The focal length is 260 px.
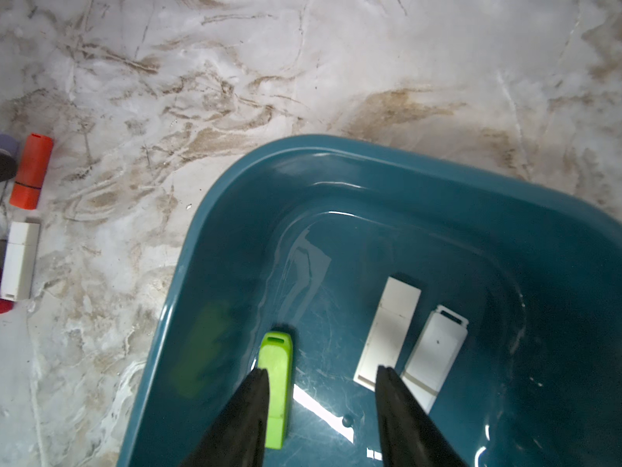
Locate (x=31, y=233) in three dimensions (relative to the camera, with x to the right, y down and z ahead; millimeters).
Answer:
(-214, 0, 212)

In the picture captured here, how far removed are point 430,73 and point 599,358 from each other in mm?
146

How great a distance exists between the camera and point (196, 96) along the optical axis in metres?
0.19

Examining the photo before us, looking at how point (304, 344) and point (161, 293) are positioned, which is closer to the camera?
point (304, 344)

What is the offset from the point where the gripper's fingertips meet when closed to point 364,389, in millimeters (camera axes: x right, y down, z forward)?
(24, 30, 48)

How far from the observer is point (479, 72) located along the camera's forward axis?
0.14 meters

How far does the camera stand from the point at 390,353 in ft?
0.44

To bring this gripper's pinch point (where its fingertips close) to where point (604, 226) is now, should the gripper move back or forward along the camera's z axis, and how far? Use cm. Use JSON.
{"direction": "back", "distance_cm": 2.5}

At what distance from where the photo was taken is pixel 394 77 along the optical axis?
154mm

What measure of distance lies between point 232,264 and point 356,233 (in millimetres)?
69

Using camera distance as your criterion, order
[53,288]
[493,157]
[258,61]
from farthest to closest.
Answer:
[53,288], [258,61], [493,157]

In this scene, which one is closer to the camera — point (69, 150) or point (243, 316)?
point (243, 316)

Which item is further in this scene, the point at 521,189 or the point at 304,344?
the point at 304,344

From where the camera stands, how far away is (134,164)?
7.77 inches

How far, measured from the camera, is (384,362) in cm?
13.6

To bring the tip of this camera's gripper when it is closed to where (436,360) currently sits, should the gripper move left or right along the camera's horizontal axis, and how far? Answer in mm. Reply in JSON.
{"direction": "right", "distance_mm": 58}

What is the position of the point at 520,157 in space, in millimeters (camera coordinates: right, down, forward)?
(113, -38, 135)

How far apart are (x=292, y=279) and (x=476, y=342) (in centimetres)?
10.3

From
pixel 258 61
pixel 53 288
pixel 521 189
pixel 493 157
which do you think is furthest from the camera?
pixel 53 288

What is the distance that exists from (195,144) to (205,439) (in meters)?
0.17

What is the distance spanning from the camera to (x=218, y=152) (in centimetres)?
18.1

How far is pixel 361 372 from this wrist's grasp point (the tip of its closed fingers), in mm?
53

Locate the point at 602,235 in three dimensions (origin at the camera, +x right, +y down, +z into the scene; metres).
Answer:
(0.085, 0.001, 0.072)

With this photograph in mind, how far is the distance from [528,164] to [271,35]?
0.568 ft

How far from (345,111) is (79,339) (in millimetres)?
240

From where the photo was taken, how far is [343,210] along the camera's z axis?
151 mm

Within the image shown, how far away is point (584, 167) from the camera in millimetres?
127
